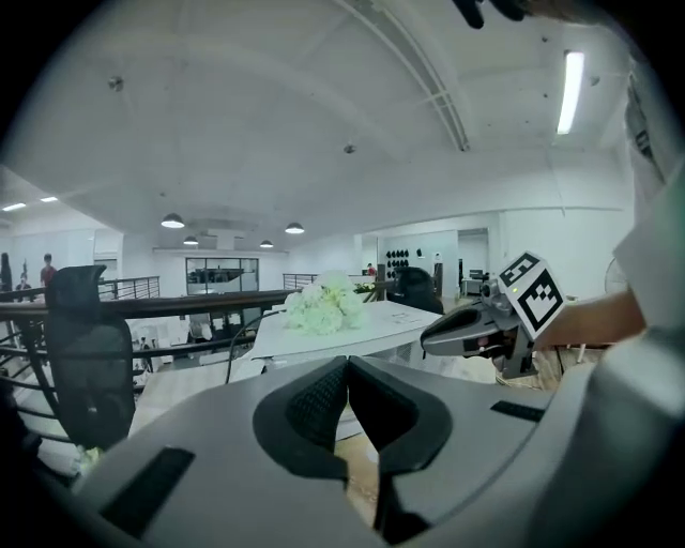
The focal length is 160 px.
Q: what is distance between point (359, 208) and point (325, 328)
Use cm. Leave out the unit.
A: 420.8
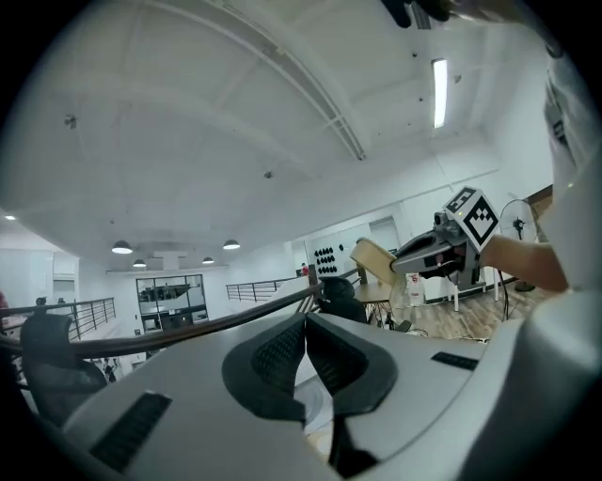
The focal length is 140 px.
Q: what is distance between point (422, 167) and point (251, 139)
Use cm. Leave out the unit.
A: 357.5
